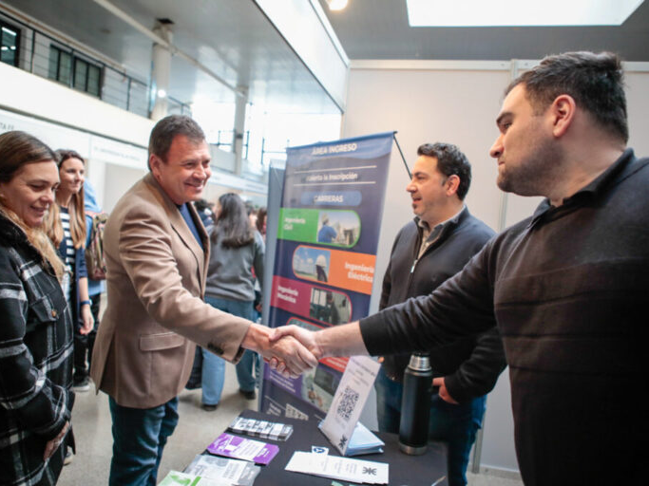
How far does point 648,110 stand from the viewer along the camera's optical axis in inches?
98.1

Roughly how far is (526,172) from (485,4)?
3467mm

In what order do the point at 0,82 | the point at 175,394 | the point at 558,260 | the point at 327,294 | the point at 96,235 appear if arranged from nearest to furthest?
1. the point at 558,260
2. the point at 175,394
3. the point at 327,294
4. the point at 96,235
5. the point at 0,82

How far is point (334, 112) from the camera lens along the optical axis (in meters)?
13.7

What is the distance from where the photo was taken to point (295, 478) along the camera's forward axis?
112 centimetres

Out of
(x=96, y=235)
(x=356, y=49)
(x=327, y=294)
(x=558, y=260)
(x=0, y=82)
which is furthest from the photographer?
(x=356, y=49)

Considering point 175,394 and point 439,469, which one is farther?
point 175,394

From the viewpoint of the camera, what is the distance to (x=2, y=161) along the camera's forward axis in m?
1.21

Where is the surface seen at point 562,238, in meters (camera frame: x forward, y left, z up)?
(0.84, -0.48, 0.01)

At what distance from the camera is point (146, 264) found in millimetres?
1363

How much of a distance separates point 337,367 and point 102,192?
8.22 meters

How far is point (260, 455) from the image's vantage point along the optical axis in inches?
47.9

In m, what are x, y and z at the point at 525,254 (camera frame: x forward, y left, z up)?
(0.91, -0.44, -0.03)

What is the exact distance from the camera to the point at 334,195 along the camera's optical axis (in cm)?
242

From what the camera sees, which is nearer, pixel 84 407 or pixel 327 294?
pixel 327 294

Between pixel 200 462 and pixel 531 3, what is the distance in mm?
4398

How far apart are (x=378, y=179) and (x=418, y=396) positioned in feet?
3.98

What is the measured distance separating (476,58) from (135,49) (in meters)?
7.74

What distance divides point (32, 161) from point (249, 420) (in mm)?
1117

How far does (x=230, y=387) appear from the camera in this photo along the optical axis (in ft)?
12.3

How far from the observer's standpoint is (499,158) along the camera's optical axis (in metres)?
1.03

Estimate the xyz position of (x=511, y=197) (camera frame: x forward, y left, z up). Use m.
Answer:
(2.59, -1.16, 0.28)

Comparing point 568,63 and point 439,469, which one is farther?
point 439,469
